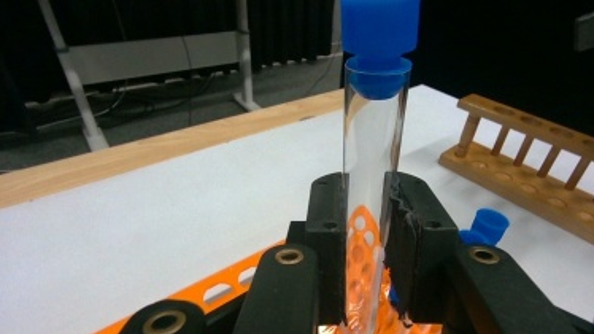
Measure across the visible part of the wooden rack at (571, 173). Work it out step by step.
True size: about 8.9 cm
Endpoints: (548, 220), (589, 138)
Apparent size = sqrt((589 - 548)^2 + (220 - 138)^2) = 92 px
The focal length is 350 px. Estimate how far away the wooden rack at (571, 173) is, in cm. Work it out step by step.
Distance = focal length * true size / apparent size = 350 * 8.9 / 92 = 33.9 cm
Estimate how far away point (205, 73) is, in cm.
212.5
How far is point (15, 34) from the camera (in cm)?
147.4
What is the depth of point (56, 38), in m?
1.25
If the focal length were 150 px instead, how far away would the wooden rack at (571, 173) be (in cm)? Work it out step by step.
Distance = focal length * true size / apparent size = 150 * 8.9 / 92 = 14.5 cm
